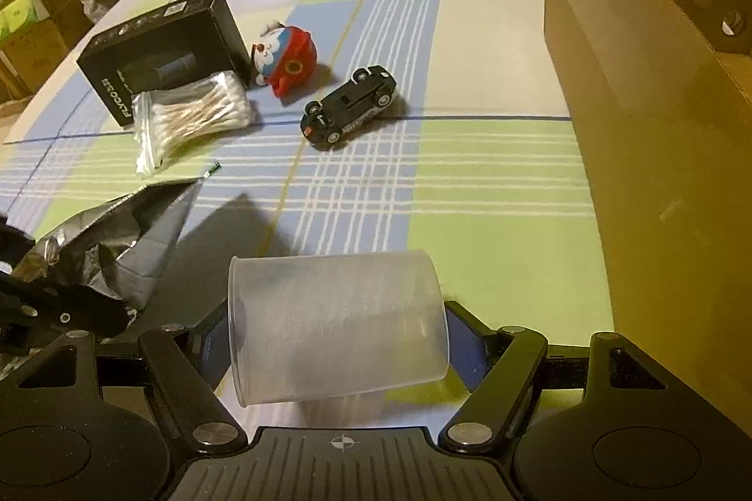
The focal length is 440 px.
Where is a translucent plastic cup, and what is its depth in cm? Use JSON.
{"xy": [360, 323], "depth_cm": 12.4}
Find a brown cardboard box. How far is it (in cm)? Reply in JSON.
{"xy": [689, 118], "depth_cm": 8.9}
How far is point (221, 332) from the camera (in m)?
0.112
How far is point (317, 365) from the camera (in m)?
0.120
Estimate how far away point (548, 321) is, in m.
0.173
